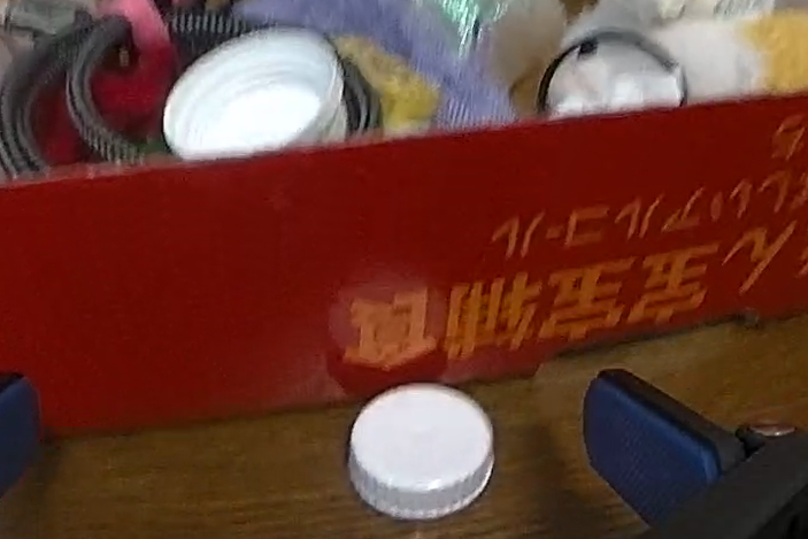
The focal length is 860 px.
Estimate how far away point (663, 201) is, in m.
0.167
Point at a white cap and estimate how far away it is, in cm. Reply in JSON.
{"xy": [420, 451], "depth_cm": 16.5}
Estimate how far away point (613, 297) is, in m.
0.181
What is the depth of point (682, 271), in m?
0.180
